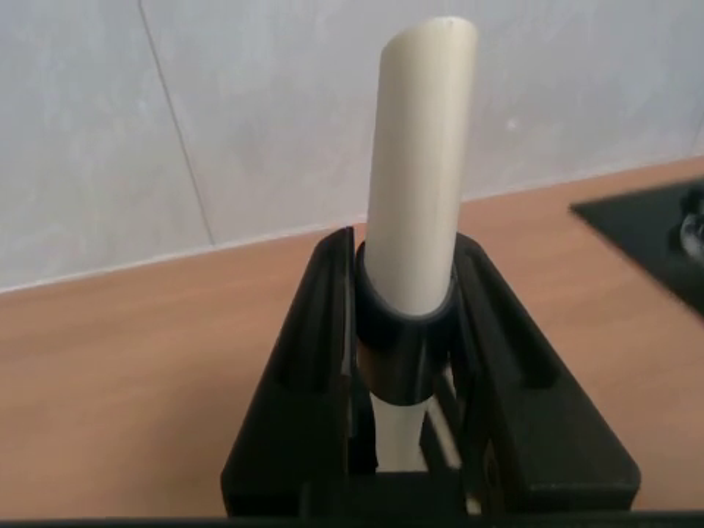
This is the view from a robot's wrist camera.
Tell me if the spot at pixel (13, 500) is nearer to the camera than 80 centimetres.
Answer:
Yes.
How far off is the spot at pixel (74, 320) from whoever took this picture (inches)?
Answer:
21.9 inches.
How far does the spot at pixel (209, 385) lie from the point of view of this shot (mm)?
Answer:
474 millimetres.
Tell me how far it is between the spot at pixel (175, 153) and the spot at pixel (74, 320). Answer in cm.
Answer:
23.3 centimetres.
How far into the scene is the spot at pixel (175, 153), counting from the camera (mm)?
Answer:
604 millimetres.
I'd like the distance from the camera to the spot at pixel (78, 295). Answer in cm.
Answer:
59.3 centimetres.
